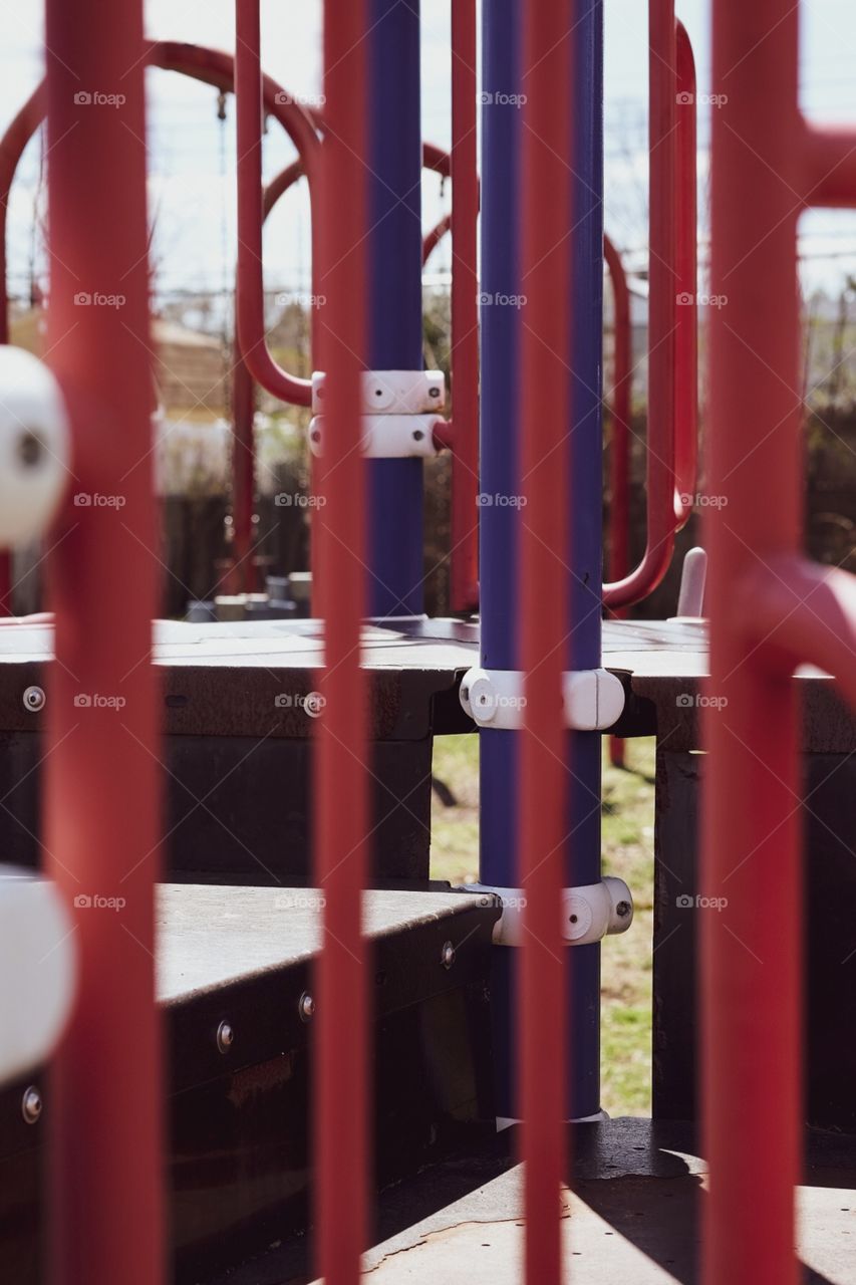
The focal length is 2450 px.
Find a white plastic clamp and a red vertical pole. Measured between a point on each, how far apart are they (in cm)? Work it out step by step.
White plastic clamp: pixel (511, 701), depth: about 202.5 cm
Red vertical pole: pixel (686, 284), depth: about 264.4 cm
Difference in the image plane: about 48.2 cm
Depth difference = 264.4 - 202.5 = 61.9 cm
Straight-line distance = sqrt(difference in the image plane^2 + depth difference^2) = sqrt(48.2^2 + 61.9^2) = 78.5 cm
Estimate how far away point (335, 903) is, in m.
1.44
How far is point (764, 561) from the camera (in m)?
1.43
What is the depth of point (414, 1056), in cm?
197.1
